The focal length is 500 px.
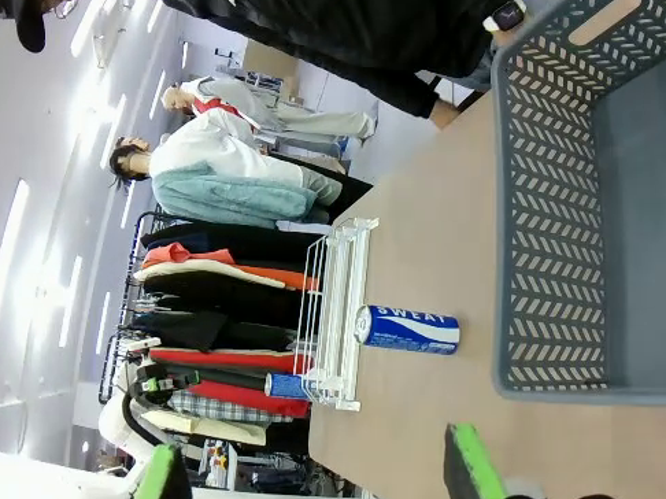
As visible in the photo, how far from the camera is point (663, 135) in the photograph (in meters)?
0.419

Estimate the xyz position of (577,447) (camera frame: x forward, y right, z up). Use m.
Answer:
(0.477, 0.272, -0.214)

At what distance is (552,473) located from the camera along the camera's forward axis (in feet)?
1.672

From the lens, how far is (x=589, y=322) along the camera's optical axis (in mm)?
434

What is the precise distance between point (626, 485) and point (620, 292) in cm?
19.7

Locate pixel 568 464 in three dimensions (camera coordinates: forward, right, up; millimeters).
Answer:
(485, 268, -237)

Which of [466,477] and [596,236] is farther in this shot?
[596,236]

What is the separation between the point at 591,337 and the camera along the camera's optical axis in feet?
1.416

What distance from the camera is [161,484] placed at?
0.387 feet

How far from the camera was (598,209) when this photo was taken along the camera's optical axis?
472mm

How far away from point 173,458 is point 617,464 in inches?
17.75

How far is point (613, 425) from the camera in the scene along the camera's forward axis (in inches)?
16.79

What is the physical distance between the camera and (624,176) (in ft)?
1.576

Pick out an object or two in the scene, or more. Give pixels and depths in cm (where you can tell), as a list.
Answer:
- dispenser (335, 306)
- basket (629, 210): 46.7 cm

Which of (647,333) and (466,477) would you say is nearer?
(466,477)

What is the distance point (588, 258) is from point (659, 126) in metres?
0.160

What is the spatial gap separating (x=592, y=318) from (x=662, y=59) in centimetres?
27.3
